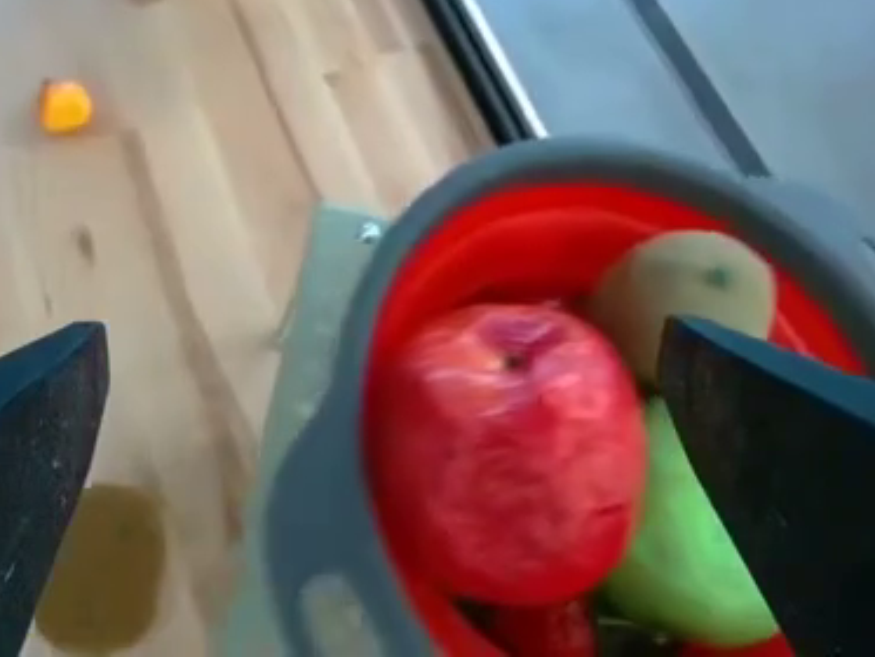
Given the fingertips' 0.1 m straight-line range, does the kiwi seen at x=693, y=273 lie out of range? True or false?

true

which direction does the red apple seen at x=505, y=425 need to be dragged to reach the kiwi, right or left?

right

To land on the kiwi, should the red apple move up or down on screen?

up

